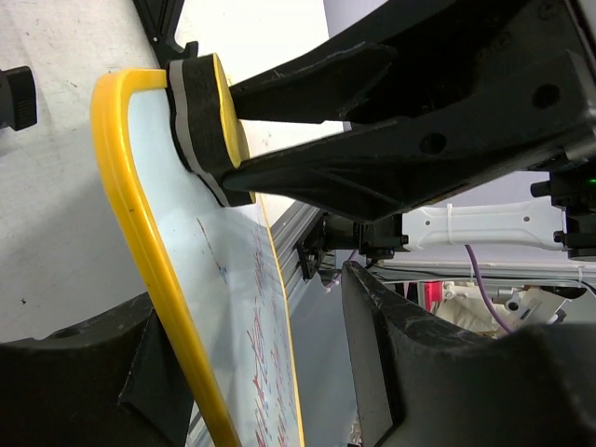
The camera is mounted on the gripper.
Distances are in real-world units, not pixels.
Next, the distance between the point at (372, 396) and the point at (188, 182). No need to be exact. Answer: roughly 9 centimeters
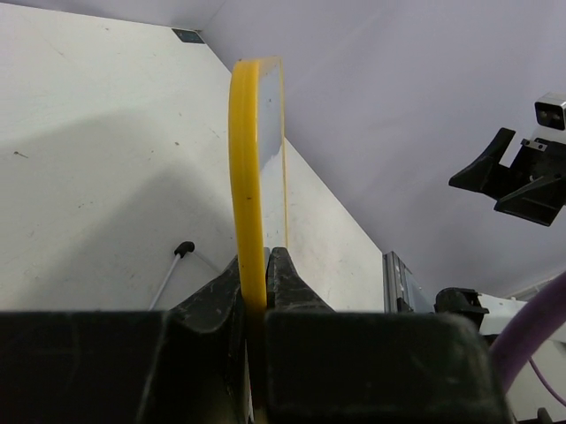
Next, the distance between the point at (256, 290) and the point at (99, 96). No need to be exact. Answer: roughly 41 centimeters
